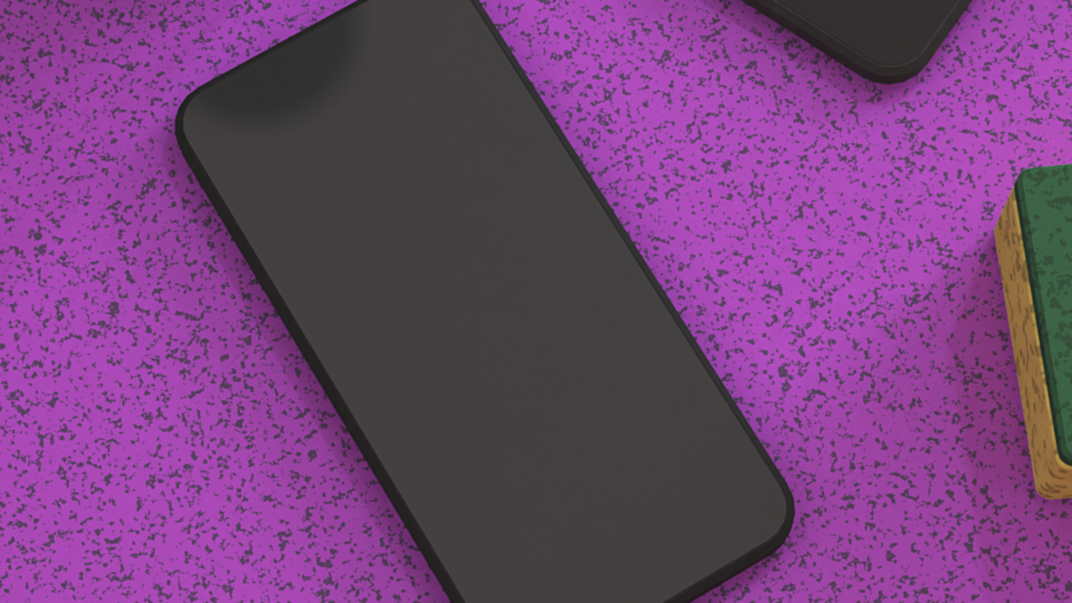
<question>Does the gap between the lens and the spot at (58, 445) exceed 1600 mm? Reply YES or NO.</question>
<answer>NO</answer>
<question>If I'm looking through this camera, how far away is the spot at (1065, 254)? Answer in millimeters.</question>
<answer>667 mm</answer>
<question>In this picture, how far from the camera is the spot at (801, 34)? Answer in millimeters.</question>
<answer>715 mm</answer>
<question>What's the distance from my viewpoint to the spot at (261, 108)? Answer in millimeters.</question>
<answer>704 mm</answer>
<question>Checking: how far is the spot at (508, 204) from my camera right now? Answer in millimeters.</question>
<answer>698 mm</answer>
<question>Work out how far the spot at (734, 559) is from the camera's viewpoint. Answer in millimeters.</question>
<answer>675 mm</answer>
